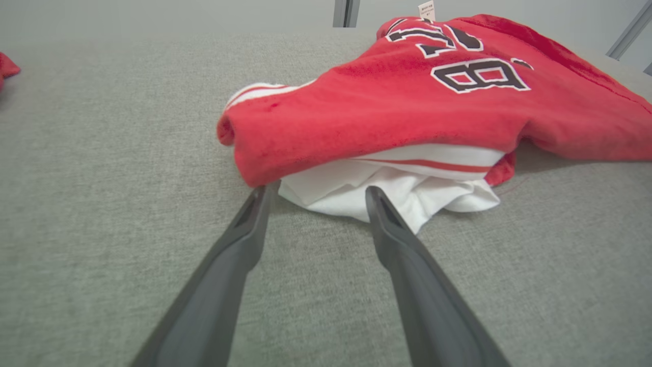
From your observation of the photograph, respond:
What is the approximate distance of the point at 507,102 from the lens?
0.151 metres

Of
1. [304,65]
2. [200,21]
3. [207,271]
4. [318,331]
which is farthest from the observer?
[200,21]

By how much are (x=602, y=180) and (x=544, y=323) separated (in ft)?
0.450

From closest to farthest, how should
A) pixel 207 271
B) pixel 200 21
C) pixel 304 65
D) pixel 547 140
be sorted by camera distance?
pixel 207 271, pixel 547 140, pixel 304 65, pixel 200 21

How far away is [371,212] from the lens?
9.6cm

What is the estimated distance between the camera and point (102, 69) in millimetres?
214

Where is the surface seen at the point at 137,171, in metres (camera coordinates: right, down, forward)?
(-0.107, -0.004, 0.139)

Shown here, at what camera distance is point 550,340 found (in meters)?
0.106

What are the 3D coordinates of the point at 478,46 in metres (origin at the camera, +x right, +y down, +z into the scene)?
(0.132, -0.114, 0.211)

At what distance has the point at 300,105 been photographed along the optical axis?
11.9 centimetres

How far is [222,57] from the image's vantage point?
23.9cm

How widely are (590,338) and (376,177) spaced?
12.4 cm

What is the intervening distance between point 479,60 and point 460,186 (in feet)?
0.353

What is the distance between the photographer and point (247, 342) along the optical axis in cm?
9.7

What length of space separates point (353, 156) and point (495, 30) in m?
0.370

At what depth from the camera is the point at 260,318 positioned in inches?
4.03

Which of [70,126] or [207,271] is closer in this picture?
[207,271]

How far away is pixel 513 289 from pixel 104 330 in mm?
182

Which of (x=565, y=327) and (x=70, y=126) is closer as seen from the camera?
(x=565, y=327)

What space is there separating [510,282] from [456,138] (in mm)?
77

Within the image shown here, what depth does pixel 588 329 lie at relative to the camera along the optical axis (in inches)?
4.31

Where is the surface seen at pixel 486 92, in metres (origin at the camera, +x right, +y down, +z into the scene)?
(0.105, -0.056, 0.160)

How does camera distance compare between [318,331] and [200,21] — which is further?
[200,21]
